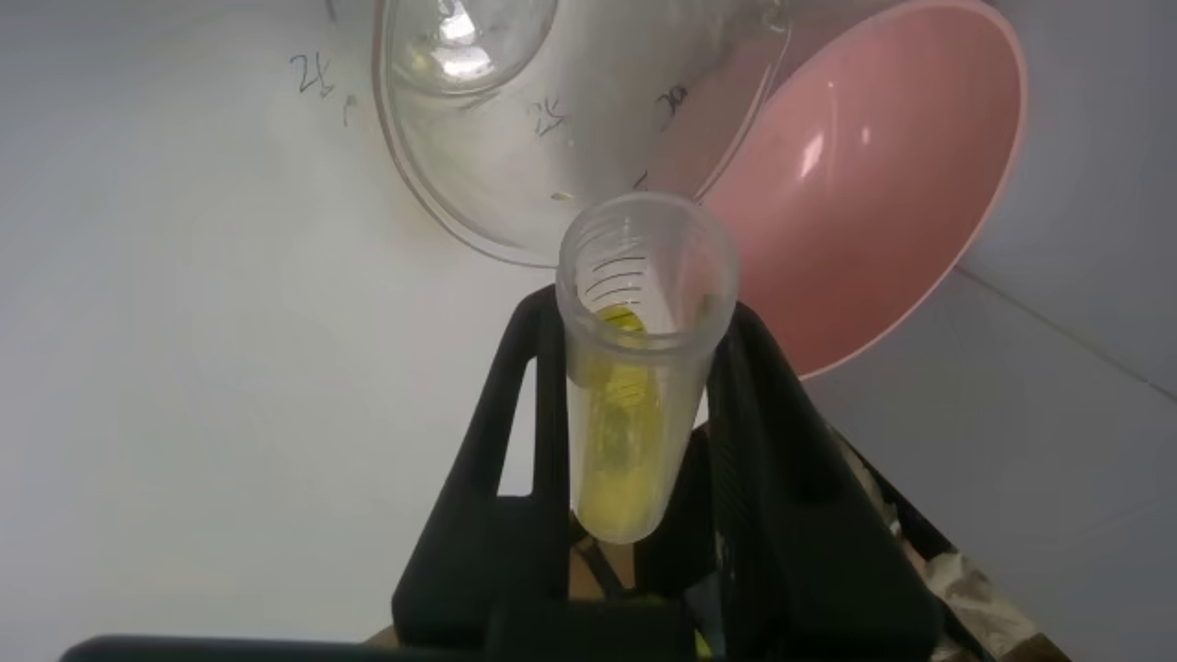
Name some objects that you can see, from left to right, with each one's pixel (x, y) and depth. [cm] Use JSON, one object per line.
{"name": "clear glass bowl", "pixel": [506, 120], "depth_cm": 21.5}
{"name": "pink bowl", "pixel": [863, 181], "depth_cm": 26.9}

